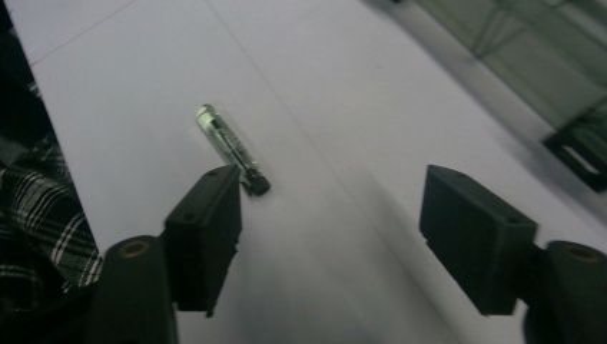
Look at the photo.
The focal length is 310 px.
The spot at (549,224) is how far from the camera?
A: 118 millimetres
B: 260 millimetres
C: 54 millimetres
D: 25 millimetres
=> A: 118 millimetres
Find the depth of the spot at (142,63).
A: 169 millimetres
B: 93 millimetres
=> A: 169 millimetres
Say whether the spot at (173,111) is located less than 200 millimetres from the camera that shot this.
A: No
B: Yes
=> B: Yes
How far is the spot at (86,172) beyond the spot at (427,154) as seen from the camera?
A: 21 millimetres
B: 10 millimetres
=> A: 21 millimetres
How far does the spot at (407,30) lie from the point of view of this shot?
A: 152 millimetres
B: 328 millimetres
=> A: 152 millimetres
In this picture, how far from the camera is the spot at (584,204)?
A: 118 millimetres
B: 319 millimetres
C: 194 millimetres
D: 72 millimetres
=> A: 118 millimetres
